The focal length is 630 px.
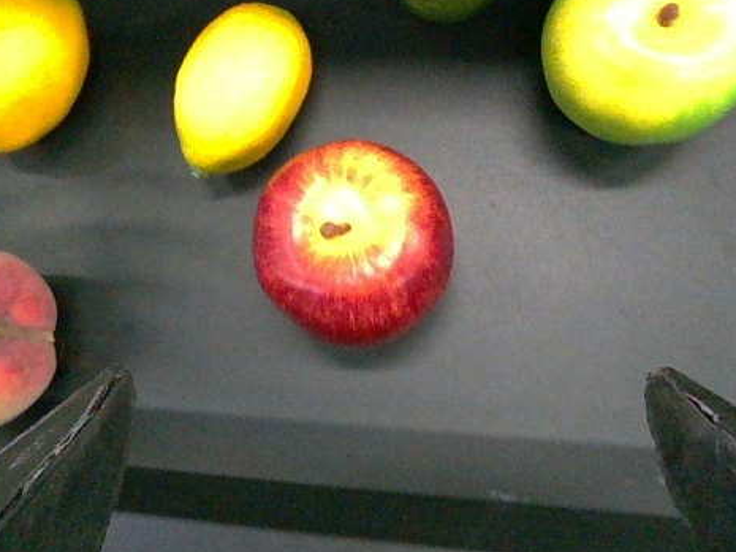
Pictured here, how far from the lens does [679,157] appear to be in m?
0.292

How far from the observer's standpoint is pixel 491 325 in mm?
292

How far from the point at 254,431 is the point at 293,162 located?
12.9cm

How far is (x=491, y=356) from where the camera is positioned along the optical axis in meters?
0.290

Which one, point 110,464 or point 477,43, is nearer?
point 110,464

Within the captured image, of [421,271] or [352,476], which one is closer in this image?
[421,271]

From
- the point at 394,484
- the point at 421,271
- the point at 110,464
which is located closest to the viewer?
the point at 110,464

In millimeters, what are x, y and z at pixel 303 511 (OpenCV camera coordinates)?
(-29, 105, 283)

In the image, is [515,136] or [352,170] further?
[515,136]

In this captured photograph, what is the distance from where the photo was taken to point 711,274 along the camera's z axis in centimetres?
28.5

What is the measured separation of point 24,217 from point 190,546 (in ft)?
0.616

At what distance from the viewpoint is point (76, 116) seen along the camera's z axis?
1.068 feet

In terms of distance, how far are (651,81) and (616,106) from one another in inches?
0.60

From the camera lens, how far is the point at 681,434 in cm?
9.4

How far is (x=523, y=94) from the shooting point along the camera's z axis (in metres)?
0.305

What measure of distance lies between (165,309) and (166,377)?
3.4 centimetres

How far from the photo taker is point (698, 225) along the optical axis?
0.287 meters

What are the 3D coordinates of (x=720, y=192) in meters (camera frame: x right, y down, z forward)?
(0.158, -0.038, 0.288)

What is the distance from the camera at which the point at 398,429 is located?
0.943ft

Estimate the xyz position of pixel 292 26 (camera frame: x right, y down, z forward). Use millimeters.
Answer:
(-35, -115, 283)

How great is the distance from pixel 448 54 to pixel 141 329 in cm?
20.6

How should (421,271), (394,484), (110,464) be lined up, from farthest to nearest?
1. (394,484)
2. (421,271)
3. (110,464)

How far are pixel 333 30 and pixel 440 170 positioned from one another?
3.72 inches
